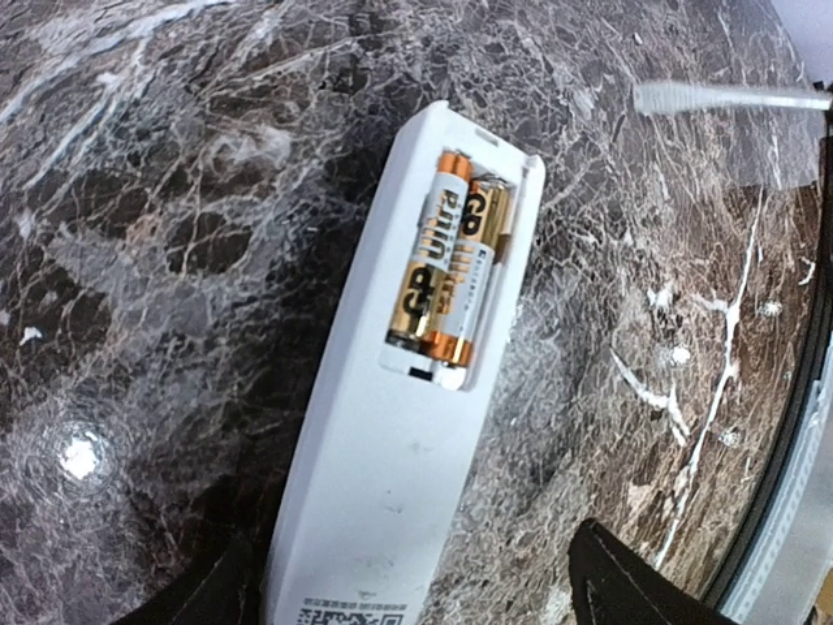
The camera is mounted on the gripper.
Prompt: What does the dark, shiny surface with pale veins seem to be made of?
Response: Marble or marble-look stone

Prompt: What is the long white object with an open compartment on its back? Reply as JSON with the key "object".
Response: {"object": "remote control"}

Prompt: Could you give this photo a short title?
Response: Remote control with batteries exposed

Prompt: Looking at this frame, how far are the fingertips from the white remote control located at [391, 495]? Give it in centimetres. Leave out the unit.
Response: 1.8

